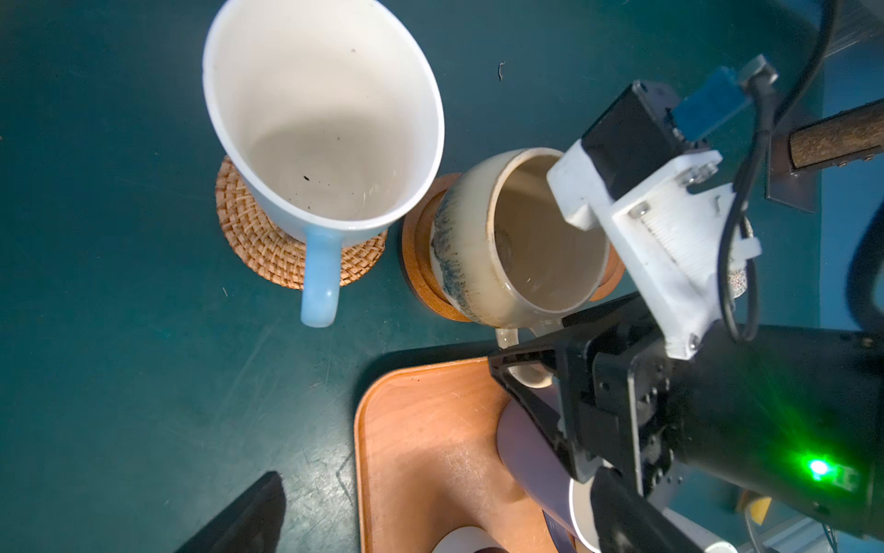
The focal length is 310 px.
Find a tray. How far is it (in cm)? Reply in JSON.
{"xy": [422, 431], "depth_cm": 23.6}
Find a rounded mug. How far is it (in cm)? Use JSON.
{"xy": [459, 267], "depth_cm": 16.4}
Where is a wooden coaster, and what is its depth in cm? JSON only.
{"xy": [413, 260], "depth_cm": 22.3}
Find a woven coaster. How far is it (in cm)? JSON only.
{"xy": [248, 239], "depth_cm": 18.9}
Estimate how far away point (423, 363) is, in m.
0.238
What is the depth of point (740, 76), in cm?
9.7
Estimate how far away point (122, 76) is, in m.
0.170
